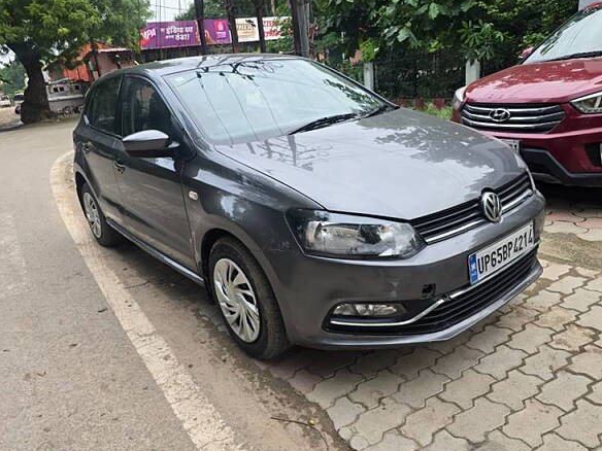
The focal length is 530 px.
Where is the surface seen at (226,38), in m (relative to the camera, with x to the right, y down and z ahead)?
(-5.35, -13.38, 38.10)

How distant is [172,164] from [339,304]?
1.47m

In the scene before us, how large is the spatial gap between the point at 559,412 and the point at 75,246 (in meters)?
4.66

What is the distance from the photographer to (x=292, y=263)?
7.99 feet

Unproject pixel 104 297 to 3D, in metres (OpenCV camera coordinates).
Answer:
(-1.53, 0.56, 4.11)

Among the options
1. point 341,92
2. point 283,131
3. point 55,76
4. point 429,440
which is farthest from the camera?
point 55,76

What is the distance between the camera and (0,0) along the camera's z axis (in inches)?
750

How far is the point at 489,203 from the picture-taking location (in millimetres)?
2579

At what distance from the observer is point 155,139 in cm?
315

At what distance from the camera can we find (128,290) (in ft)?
13.7

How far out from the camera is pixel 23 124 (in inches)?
981

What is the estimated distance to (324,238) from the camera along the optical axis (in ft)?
7.78

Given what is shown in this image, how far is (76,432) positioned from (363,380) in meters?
1.44

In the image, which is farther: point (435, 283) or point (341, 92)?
point (341, 92)

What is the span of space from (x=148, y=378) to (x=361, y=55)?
10053mm

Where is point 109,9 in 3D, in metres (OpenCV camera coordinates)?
(-8.29, -9.35, 23.04)

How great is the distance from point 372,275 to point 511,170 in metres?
1.15

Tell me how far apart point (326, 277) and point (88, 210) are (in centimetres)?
385

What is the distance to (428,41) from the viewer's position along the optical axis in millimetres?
9662

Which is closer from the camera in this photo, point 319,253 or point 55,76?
point 319,253

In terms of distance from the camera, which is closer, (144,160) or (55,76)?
(144,160)

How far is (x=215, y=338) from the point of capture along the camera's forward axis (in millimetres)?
3326

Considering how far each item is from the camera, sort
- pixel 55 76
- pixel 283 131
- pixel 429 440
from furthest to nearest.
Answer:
pixel 55 76 → pixel 283 131 → pixel 429 440
